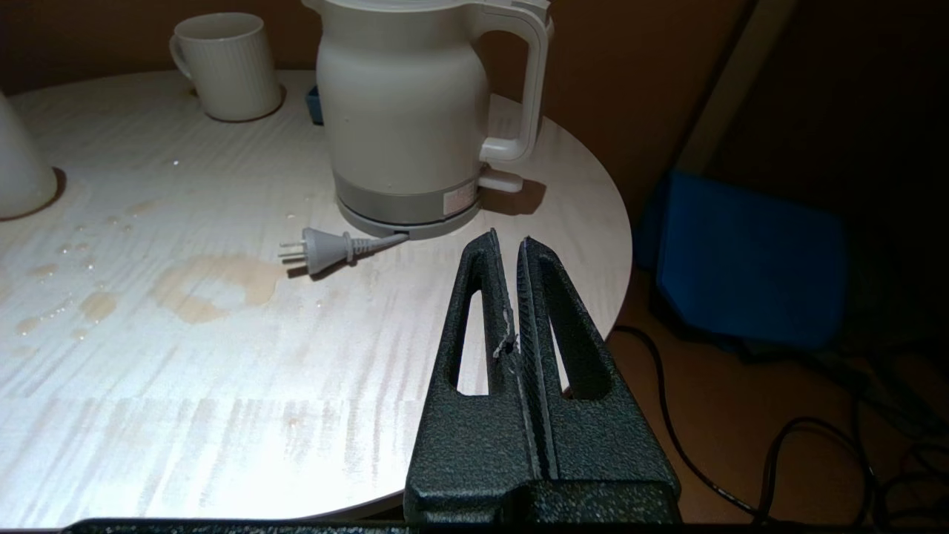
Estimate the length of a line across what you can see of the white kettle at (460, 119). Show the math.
Real size ≈ 16.5 cm
Edge pixels: (324, 119), (540, 119)
Apparent size = 540 - 324 = 216 px
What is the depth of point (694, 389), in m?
0.64
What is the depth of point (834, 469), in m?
0.56
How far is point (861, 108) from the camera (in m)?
0.65
